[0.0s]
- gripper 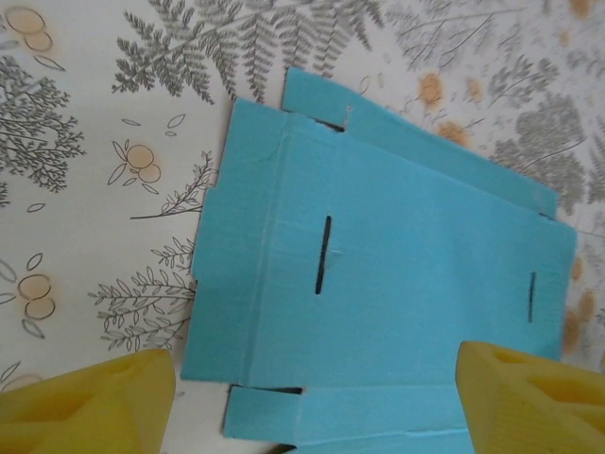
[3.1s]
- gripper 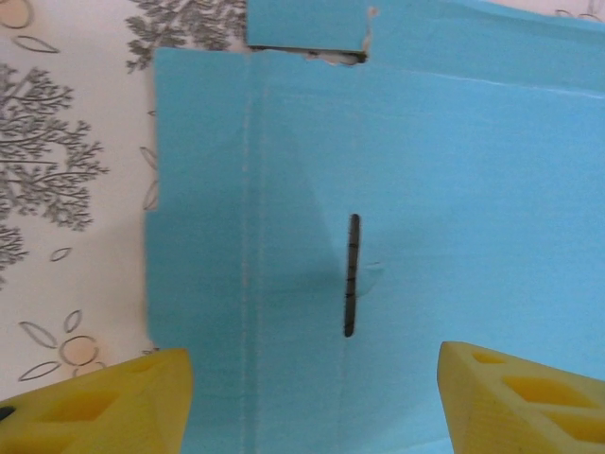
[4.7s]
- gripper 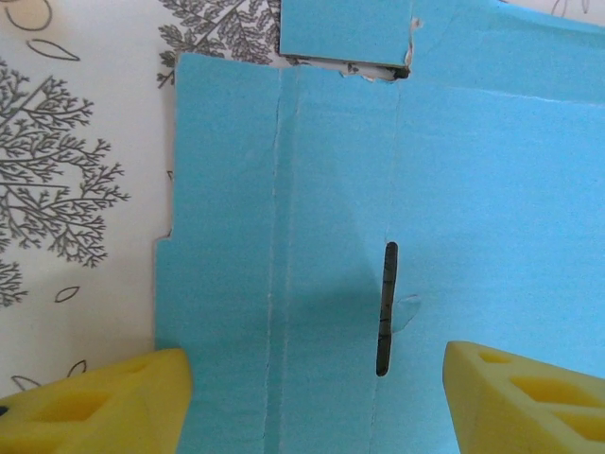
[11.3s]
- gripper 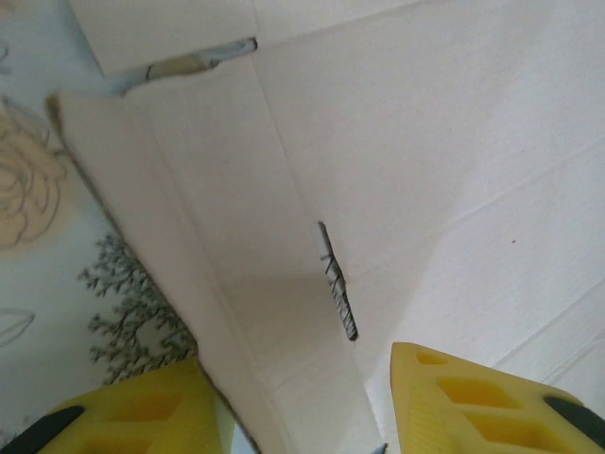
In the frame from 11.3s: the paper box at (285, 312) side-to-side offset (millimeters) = left by 8
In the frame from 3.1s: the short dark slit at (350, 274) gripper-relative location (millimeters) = right by 13, then up by 3, then forward by 36
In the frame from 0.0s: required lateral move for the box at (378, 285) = right
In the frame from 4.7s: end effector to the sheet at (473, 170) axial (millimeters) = 39
